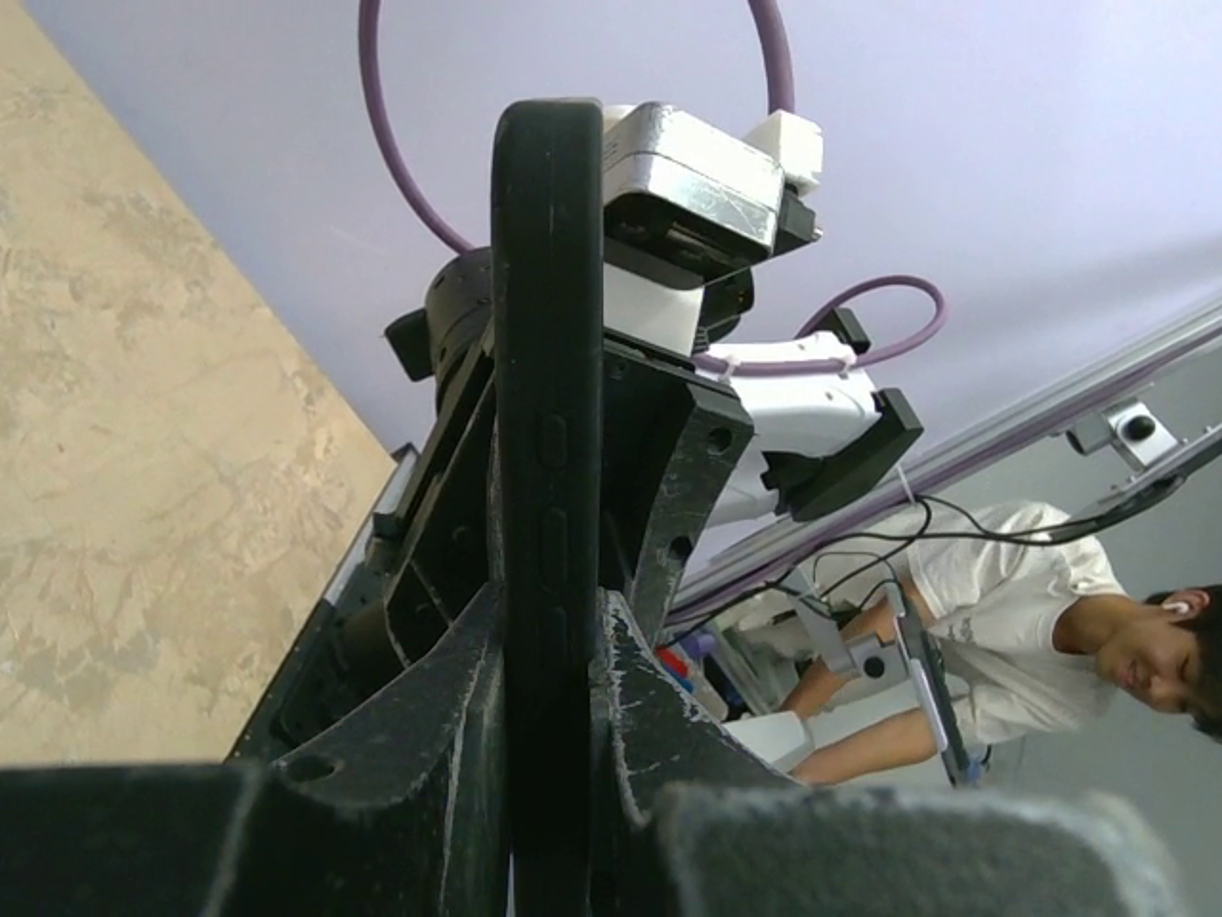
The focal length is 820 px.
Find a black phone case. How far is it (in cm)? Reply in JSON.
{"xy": [547, 402], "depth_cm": 9.4}
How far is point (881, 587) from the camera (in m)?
0.912
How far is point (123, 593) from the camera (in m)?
0.471
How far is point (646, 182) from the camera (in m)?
0.185
